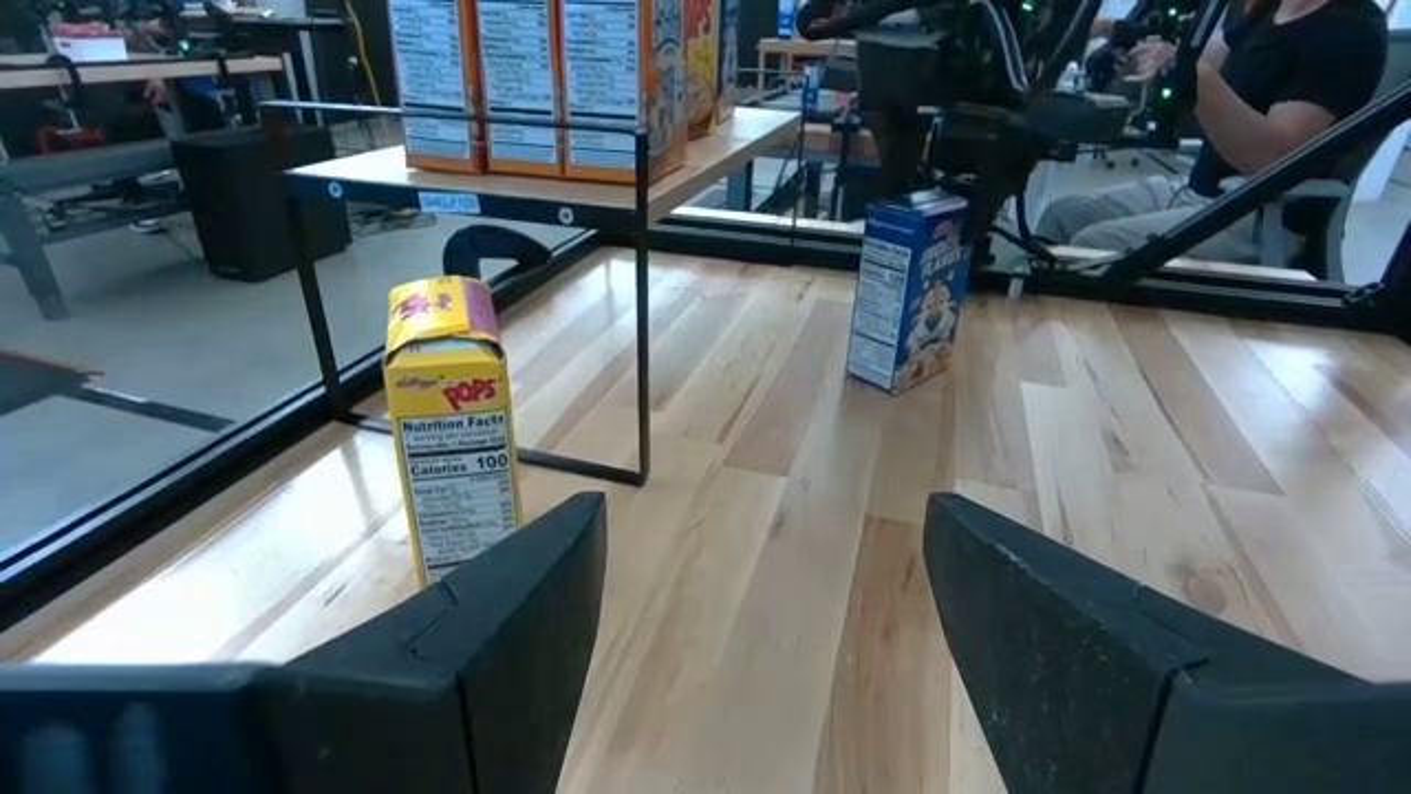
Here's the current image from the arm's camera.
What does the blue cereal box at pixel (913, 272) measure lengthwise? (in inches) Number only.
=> 5.2
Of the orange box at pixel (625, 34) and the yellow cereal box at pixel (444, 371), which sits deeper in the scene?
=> orange box
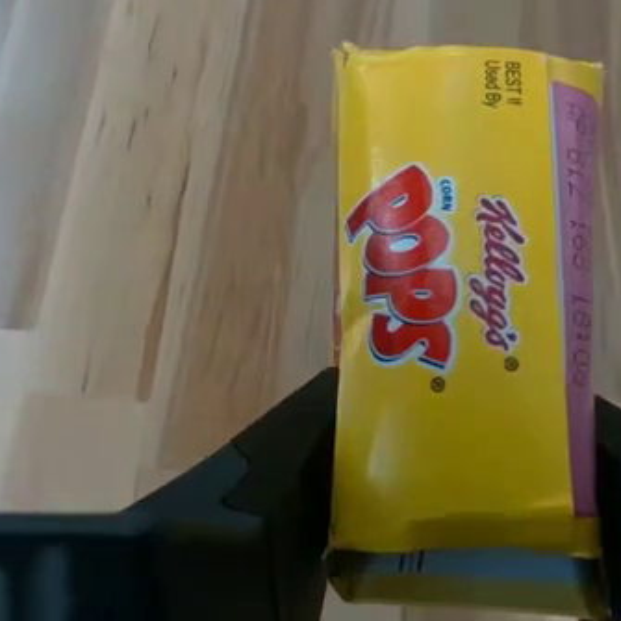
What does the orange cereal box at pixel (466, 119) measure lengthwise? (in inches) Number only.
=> 2.4
